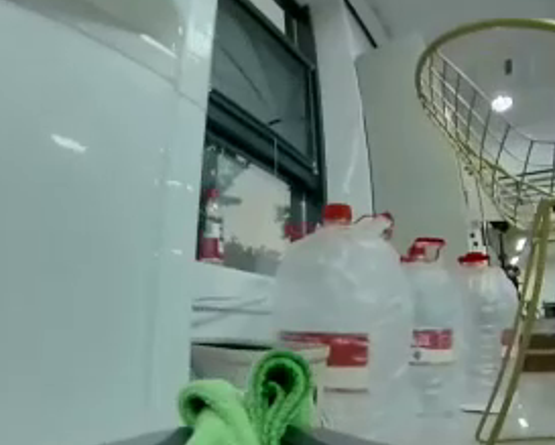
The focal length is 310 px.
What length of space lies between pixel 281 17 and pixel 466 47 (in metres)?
1.865

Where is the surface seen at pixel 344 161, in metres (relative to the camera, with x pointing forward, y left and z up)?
(1.656, -0.358, 0.328)

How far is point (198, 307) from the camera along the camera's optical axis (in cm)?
54.7

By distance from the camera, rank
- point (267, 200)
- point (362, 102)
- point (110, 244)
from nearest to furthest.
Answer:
point (110, 244) < point (267, 200) < point (362, 102)

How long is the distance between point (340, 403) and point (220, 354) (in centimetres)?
24.6

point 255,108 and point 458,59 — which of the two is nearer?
point 255,108

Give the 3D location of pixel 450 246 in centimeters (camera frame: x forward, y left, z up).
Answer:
(124.8, -73.9, -8.5)

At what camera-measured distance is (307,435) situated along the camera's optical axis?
8.1cm

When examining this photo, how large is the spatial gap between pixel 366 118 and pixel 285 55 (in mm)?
600

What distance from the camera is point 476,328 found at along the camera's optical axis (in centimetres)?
86.4

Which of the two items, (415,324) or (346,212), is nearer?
(346,212)

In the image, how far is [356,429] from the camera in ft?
1.383

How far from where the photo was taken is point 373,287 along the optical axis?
498 millimetres

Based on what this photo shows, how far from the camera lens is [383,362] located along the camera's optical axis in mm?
468

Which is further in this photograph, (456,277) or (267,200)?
(267,200)

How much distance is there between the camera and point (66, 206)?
110mm

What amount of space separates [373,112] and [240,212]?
94.5cm

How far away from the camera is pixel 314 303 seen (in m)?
0.516

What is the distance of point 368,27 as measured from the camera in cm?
247.3

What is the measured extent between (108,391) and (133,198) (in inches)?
3.59

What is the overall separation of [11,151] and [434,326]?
3.086ft

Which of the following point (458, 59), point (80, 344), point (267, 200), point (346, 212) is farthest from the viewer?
point (458, 59)

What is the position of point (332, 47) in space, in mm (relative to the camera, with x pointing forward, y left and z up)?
(1952, -375, 1154)
